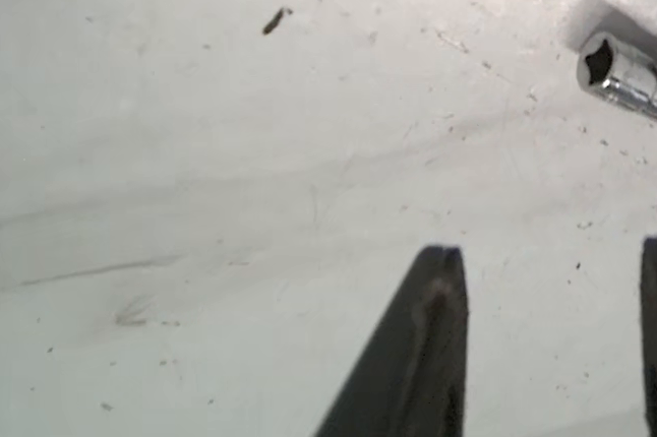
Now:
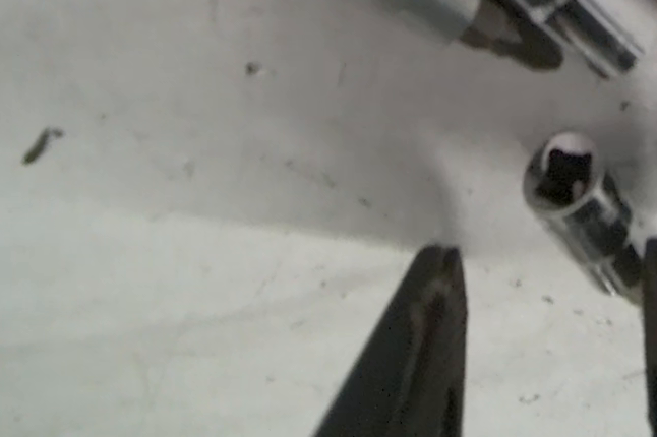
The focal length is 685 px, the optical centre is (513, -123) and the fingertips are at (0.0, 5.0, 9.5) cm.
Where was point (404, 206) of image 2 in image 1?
[513, 68]
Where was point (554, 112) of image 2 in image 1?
out of view
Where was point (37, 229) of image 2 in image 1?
[261, 85]
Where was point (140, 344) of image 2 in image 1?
[317, 177]
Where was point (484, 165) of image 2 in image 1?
[570, 35]
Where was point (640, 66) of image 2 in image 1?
out of view
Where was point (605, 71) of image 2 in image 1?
out of view
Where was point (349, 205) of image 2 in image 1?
[475, 67]
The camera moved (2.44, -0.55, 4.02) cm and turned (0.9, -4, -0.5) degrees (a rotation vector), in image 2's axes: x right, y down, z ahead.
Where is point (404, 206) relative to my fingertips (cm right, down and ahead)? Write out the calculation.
In image 1: (513, 68)
Lens distortion: small
Without the rotation = (513, 68) rotated by (-0.9, 4, 0.5) degrees = (559, 80)
Shift in x = 559 - 404 = 155 px
Pixels from centre = 559 - 513 = 46 px
Depth = (focal length * move right - pixels from centre * move ahead) / shift = (685 * 2.44 - 46 * 4.02) / 155 = (1671.4 - 184.92) / 155 = 1486.48 / 155 = 9.6 cm
Right of the camera: about -1.5 cm
Down from the camera: about 4.3 cm
Offset = (right, down, depth) - fingertips = (-1.5, 4.3, 9.6) - (0.0, 5.0, 9.5) = (-1.5, -0.7, 0.1) cm
Would closing now pinch that exact spot? yes
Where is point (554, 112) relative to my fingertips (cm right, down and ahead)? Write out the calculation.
In image 1: out of view, so can't triangulate
Estimated depth: about 9.4 cm
Right of the camera: about 0.6 cm
Down from the camera: about 3.0 cm
Offset = (right, down, depth) - fingertips = (0.6, 3.0, 9.4) - (0.0, 5.0, 9.5) = (0.6, -2.0, -0.1) cm
Would closing now pinch that exact spot? no
